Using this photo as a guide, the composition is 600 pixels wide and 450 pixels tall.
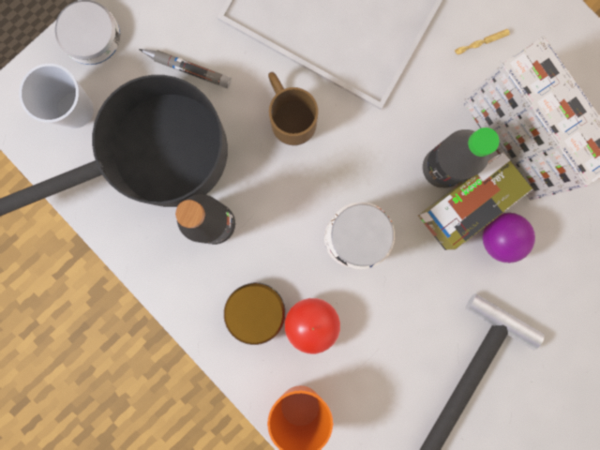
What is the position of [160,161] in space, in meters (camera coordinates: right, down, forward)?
(-0.199, -0.090, 1.006)

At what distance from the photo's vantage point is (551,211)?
1.006m

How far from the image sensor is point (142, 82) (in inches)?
36.84

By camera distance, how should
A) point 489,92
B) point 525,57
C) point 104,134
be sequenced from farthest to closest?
point 104,134
point 489,92
point 525,57

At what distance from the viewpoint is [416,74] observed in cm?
101.5

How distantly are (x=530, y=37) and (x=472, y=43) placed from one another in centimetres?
8.5

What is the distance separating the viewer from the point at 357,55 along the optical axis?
1.014 meters

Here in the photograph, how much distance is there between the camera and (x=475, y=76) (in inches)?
39.97

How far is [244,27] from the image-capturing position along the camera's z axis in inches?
39.64

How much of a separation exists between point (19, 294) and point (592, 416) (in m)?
1.420

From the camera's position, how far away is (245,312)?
3.167 ft

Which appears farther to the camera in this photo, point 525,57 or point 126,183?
point 126,183

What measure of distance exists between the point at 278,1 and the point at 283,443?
614mm

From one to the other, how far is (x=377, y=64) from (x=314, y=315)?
1.218ft

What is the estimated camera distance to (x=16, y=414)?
5.968 feet

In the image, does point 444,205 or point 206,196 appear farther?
point 444,205

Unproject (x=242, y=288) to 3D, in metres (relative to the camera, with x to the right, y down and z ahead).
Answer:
(-0.079, 0.087, 0.967)
